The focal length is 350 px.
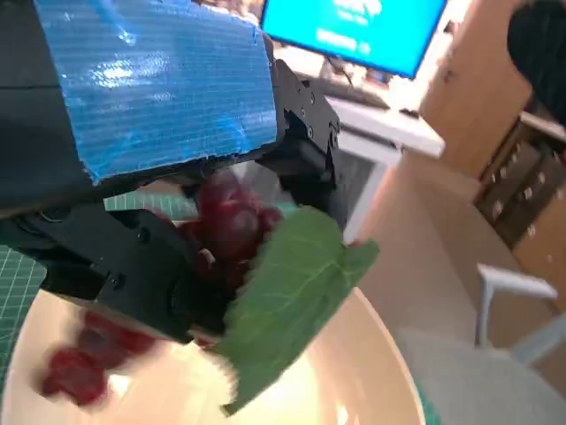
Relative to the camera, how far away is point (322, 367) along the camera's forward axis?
281 millimetres

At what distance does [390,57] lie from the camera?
1.24 meters

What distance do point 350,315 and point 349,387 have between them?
5.4 cm

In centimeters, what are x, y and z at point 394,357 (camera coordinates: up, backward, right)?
(-10.3, -25.0, 8.2)

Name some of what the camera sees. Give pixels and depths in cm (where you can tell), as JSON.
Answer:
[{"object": "green leaf", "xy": [292, 296]}, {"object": "plate", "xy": [354, 373], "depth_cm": 26.8}]

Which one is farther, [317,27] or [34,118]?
[317,27]

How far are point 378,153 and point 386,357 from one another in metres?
1.03

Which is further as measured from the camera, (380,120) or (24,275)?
(380,120)

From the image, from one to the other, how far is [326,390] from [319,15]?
1.20 metres

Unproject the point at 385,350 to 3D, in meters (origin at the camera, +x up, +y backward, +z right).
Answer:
(-0.101, -0.258, 0.077)

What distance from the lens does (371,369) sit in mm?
259

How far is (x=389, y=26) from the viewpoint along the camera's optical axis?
118.2 cm

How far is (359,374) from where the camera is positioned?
26.5 centimetres

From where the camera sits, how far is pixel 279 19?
3.765 feet

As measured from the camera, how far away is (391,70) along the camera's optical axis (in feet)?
4.13

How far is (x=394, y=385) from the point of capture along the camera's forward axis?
240mm

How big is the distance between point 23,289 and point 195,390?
0.17m

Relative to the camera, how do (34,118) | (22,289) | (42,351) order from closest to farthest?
(34,118) → (42,351) → (22,289)
